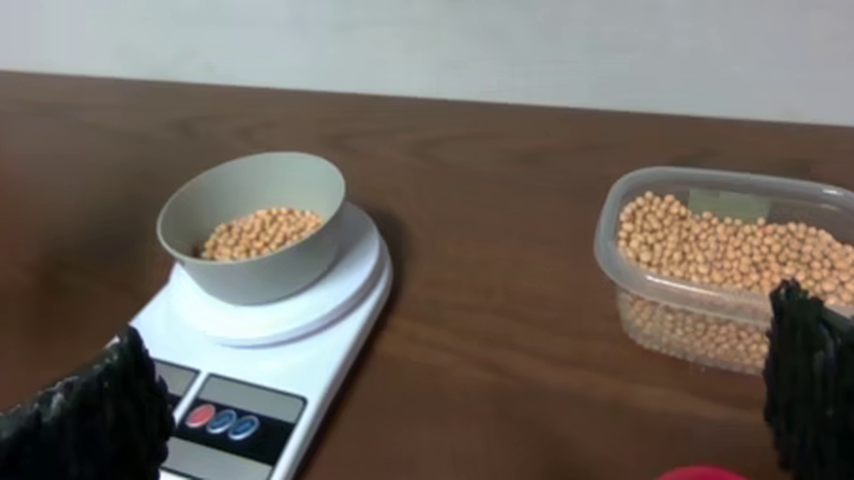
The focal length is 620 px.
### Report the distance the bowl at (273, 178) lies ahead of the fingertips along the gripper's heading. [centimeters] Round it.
Still 32cm.

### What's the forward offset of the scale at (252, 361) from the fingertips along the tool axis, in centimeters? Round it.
Roughly 20cm.

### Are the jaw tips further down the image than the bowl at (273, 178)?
Yes.

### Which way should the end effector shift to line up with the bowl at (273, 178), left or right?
Left, as far as I can tell.

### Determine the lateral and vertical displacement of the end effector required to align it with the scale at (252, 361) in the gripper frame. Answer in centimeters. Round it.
Move the gripper 11cm left and 19cm down.

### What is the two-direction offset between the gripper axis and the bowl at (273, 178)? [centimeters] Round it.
Go 12cm left and 13cm down.

